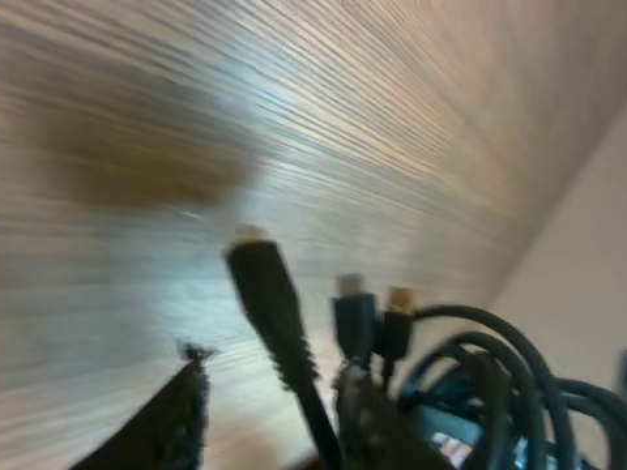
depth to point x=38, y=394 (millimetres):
157
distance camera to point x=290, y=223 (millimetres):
222
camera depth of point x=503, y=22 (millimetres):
278
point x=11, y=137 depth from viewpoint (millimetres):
108
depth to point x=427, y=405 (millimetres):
186
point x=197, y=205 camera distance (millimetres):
169
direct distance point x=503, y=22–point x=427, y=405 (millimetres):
239
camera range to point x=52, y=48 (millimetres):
105
